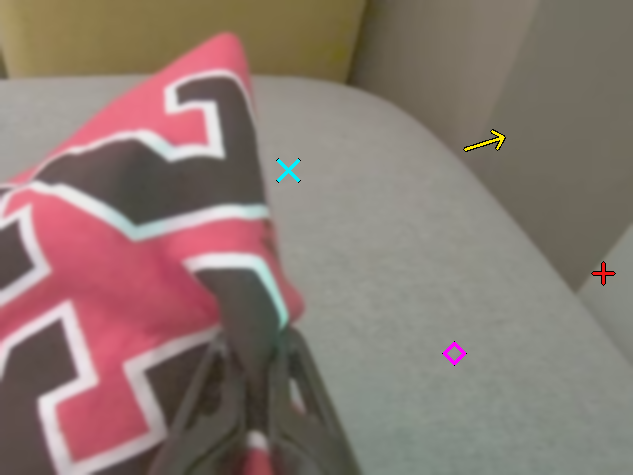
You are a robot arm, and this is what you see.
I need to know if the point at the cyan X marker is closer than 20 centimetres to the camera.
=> no
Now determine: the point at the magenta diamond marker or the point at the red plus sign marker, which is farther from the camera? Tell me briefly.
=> The point at the red plus sign marker is more distant.
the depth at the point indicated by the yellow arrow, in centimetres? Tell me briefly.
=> I'd say 44.0 centimetres.
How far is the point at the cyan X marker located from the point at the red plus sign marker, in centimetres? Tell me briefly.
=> Roughly 42.8 centimetres.
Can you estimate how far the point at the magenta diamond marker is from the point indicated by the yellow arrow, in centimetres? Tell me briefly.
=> Close to 25.7 centimetres.
